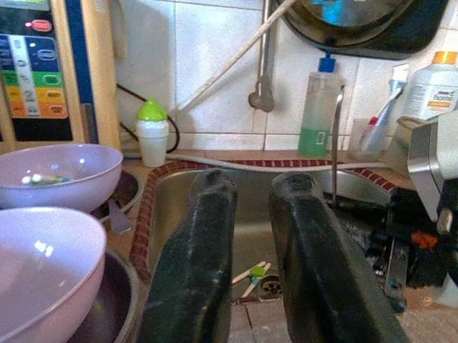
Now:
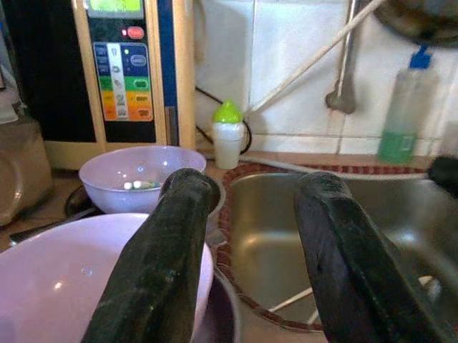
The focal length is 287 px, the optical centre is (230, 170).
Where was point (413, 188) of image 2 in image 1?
[327, 178]
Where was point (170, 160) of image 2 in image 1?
[87, 158]
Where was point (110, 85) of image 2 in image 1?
[16, 80]
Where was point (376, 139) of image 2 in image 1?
[295, 136]
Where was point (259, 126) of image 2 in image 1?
[186, 125]
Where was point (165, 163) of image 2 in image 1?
[82, 160]
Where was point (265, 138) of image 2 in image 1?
[193, 137]
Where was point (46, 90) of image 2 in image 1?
out of view
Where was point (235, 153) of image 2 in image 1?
[161, 151]
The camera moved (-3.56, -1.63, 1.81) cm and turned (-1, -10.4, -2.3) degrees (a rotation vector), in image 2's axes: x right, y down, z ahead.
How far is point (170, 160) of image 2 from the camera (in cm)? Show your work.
In image 1: (87, 158)
Lens distortion: small
Corrected for the turn = (87, 158) rotated by (1, 10.4, 2.3) degrees = (148, 150)
Disparity in x = 148 - 170 = -22 px
Pixels from centre = 148 - 230 = -82 px
Depth = (focal length · move right - pixels from centre · move ahead) / disparity = (287 · (-3.56) - (-82) · 1.81) / (-22) = (-1021.72 - (-148.42)) / (-22) = -873.3 / (-22) = 39.7 cm
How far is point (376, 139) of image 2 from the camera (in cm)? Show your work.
In image 1: (295, 136)
Lens distortion: small
Corrected for the turn = (295, 136) rotated by (1, 10.4, 2.3) degrees = (355, 133)
Disparity in x = 355 - 376 = -21 px
Pixels from centre = 355 - 230 = 125 px
Depth = (focal length · move right - pixels from centre · move ahead) / disparity = (287 · (-3.56) - 125 · 1.81) / (-21) = (-1021.72 - 226.25) / (-21) = -1247.97 / (-21) = 59.4 cm
